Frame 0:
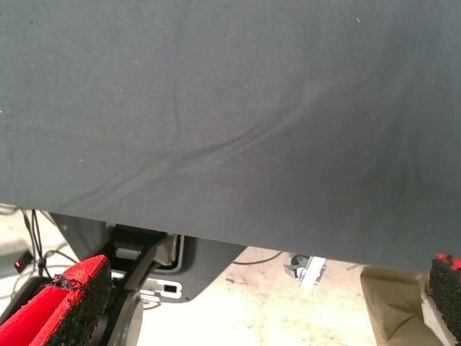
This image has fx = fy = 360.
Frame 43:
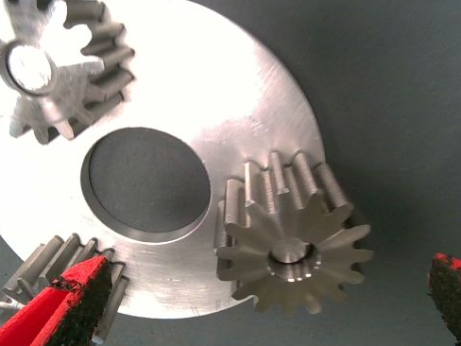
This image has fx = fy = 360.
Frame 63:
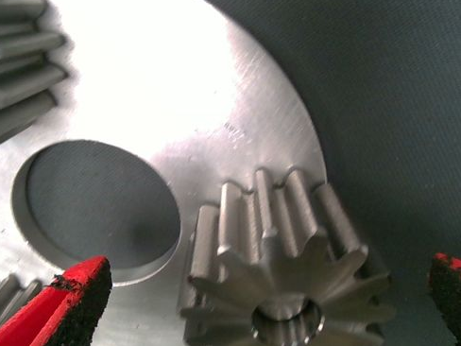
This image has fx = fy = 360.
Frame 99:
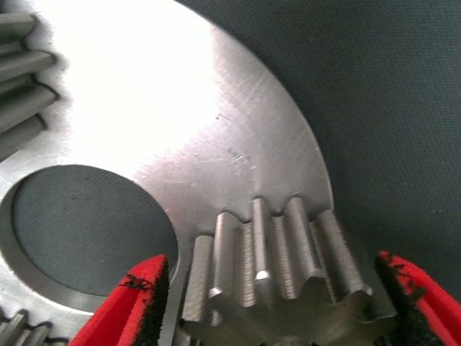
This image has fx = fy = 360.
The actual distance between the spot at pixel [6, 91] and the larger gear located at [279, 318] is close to 7.3 cm.
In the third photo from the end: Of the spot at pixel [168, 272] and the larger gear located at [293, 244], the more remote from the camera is the spot at pixel [168, 272].
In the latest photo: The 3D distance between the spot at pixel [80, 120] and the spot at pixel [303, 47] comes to 5.7 cm.
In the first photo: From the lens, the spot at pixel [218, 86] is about 22.2 cm away.
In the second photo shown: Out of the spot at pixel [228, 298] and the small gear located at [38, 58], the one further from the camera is the spot at pixel [228, 298].
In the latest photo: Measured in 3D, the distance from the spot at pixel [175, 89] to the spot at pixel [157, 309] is 5.1 cm.
